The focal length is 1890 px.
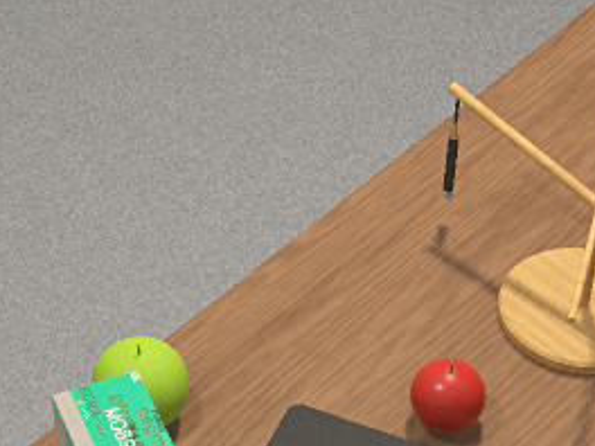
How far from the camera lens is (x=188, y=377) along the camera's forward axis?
4.899 ft

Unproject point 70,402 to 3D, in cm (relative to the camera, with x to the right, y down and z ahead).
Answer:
(-15.6, 12.3, 129.8)

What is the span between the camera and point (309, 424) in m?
1.506

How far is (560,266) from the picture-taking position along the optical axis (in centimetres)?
163.9

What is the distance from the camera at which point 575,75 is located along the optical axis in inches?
73.19

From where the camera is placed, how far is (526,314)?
5.234 ft

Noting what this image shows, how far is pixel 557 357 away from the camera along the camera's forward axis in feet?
5.117

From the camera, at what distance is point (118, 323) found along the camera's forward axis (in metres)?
2.712

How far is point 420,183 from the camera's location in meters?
1.735

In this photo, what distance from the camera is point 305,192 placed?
2.929 m
